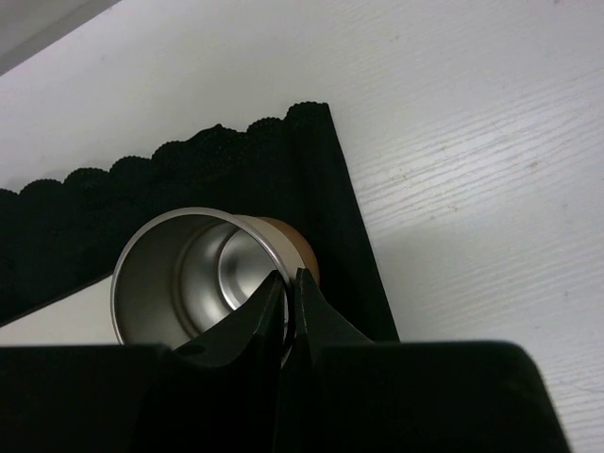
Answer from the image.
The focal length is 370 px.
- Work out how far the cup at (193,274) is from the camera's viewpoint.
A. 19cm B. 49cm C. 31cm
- A. 19cm
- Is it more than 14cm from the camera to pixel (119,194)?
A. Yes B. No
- A. Yes
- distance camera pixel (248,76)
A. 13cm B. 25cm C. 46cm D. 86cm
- B. 25cm
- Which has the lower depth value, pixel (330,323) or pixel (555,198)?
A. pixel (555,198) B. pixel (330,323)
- B. pixel (330,323)
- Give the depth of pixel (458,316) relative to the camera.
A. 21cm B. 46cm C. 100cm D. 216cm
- A. 21cm
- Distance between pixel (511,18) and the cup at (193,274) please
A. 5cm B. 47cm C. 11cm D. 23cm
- D. 23cm
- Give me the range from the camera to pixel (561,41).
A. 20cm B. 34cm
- A. 20cm
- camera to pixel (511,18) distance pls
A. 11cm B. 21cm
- B. 21cm
